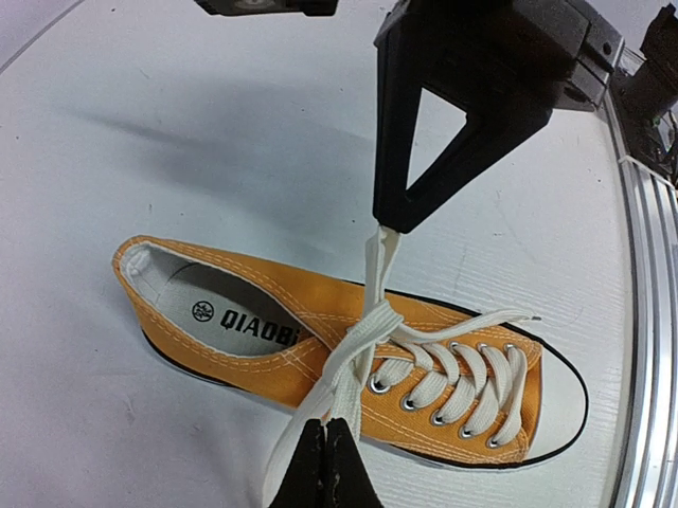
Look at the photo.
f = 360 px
Tell me how far it is between the surface at x=528, y=349 and the surface at x=109, y=44. No need to be exact. Reply in plain English.
Looks like 18 in.
Tell me how far it is between the surface at x=441, y=134 and the surface at x=165, y=49. No need to be exact. Reply in plain English.
Looks like 11 in.
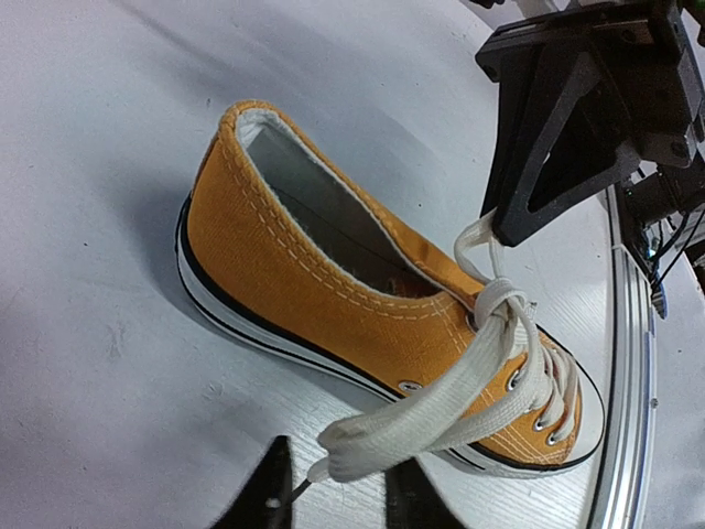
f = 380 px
Tell me how far it is between the surface at x=141, y=390 and the surface at x=513, y=251. No need to be exact. Reply in plain English.
Looks like 10 in.
Tell me how far it is between the surface at x=542, y=500 and the surface at x=657, y=301. No need to be exact. Reply in plain English.
Looks like 14 in.
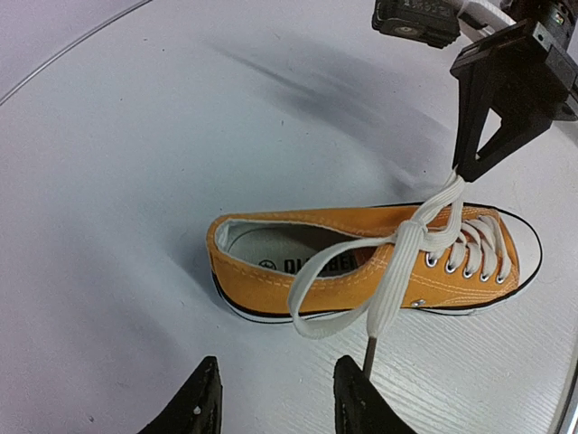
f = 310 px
Tell me how far it is between the surface at x=105, y=309 and the surface at x=238, y=92. No need to be exact. Reply in plain English.
Looks like 9 in.
Tell me how far it is between the surface at x=510, y=14 and the surface at x=389, y=379. No need to be exact. Reply in plain English.
Looks like 11 in.
